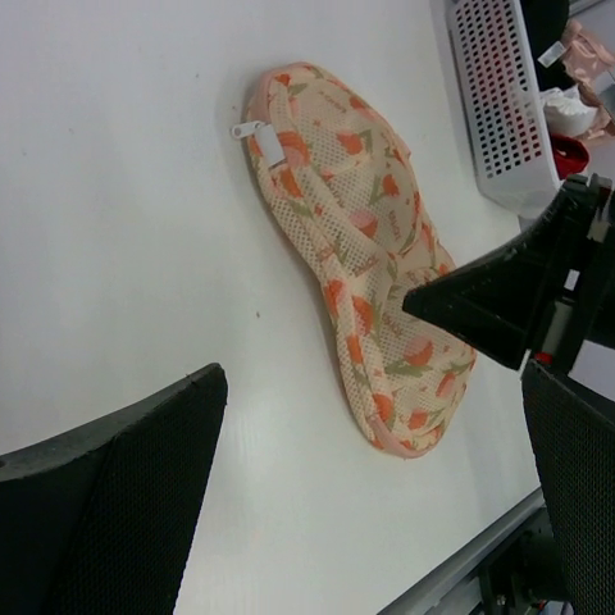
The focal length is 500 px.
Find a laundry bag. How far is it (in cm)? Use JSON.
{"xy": [356, 245], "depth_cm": 33.0}
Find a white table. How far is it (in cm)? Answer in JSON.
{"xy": [113, 192], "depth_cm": 24.6}
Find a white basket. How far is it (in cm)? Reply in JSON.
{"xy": [496, 104], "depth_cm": 63.5}
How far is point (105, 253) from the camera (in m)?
0.237
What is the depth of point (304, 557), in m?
0.299
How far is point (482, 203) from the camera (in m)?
0.671
